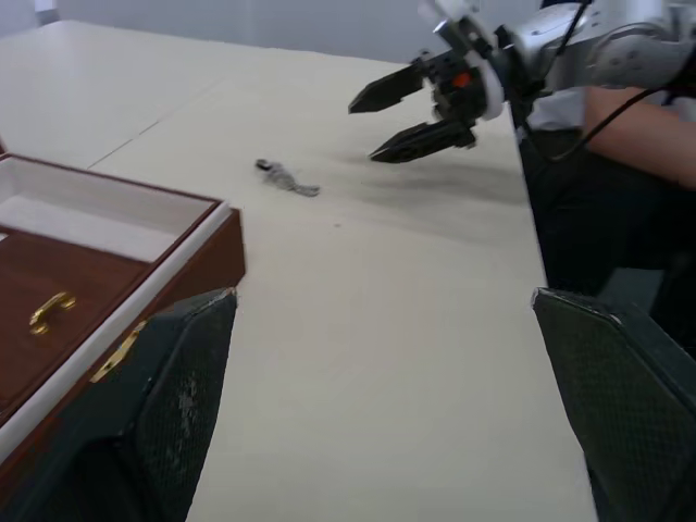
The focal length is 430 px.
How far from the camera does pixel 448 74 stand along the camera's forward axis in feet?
1.090

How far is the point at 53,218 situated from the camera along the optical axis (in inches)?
11.46

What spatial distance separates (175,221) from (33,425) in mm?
146

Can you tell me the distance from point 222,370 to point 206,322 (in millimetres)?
15

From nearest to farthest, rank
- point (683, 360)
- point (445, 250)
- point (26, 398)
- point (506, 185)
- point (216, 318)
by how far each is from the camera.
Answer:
point (683, 360) < point (216, 318) < point (26, 398) < point (445, 250) < point (506, 185)

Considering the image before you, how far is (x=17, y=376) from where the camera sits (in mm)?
152

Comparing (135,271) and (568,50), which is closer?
(135,271)

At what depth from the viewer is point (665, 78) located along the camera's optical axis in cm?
31.3

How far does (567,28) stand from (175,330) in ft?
1.206

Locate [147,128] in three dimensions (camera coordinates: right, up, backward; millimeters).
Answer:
(-213, 138, -451)

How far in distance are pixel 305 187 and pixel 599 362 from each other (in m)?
0.318

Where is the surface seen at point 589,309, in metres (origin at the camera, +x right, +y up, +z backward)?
(0.045, -0.009, -0.079)

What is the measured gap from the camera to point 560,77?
1.115 feet

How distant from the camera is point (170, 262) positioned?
0.673 ft

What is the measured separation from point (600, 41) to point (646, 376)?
0.337 m

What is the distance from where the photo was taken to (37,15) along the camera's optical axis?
917 millimetres

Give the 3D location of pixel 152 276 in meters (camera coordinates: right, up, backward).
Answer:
(-0.090, -0.008, -0.195)

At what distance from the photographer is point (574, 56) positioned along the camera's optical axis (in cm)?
32.7

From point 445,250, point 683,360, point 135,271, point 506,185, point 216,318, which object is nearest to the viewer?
point 683,360

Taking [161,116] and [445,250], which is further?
[161,116]

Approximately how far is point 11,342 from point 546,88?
0.387m

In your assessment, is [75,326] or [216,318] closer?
[216,318]

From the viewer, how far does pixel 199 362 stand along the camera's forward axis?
7.5 centimetres
